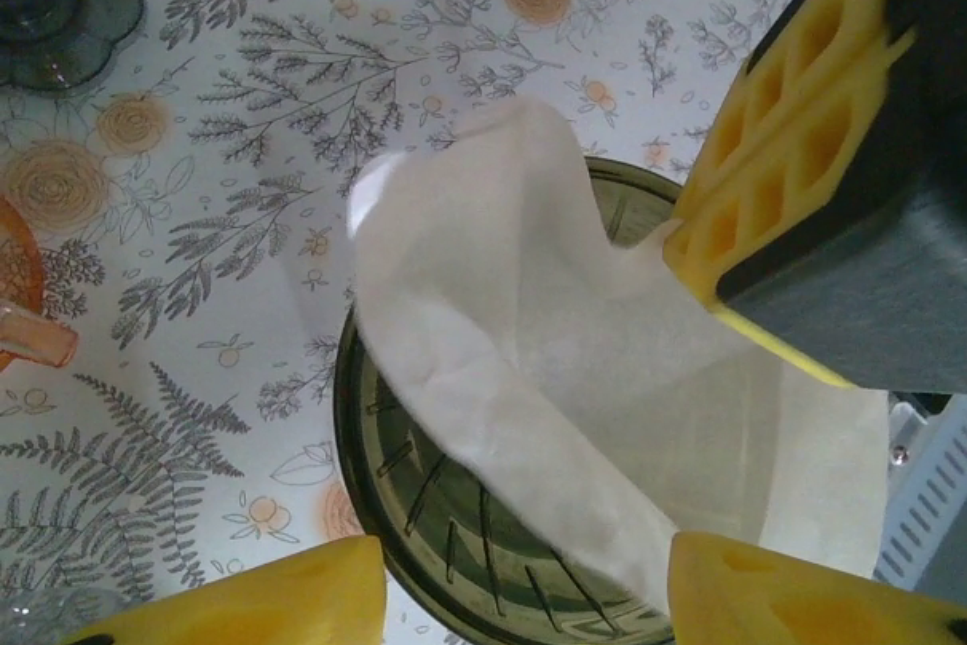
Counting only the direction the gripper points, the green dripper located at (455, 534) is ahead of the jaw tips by 31 millimetres.
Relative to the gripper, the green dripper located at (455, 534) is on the left.
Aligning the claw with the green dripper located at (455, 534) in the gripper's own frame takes 15 millimetres to the left and 24 millimetres down.
